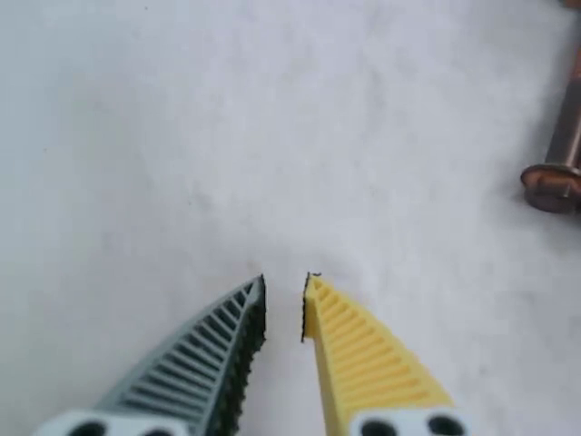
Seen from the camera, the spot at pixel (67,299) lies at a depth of 16.1 centimeters.
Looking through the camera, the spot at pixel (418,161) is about 14.8 centimeters away.
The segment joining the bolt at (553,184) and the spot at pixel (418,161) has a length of 4.2 centimeters.
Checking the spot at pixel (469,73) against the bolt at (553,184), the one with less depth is the bolt at (553,184).
